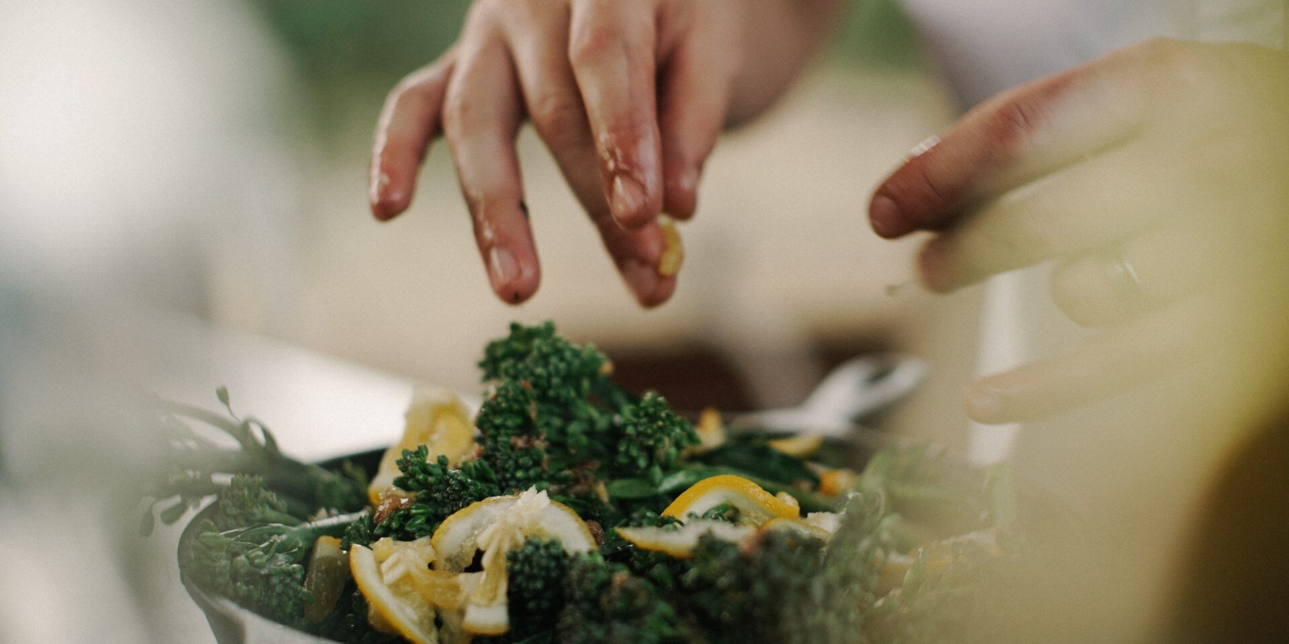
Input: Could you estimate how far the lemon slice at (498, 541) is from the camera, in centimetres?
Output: It's about 32.6 cm away.
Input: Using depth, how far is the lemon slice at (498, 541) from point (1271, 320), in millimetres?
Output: That's roughly 357 mm.
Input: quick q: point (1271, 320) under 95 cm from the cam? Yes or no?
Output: Yes
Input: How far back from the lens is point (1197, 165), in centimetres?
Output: It's 40.0 cm away.
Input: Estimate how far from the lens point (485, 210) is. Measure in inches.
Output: About 18.2 in from the camera.
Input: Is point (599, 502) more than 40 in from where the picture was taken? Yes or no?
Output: No
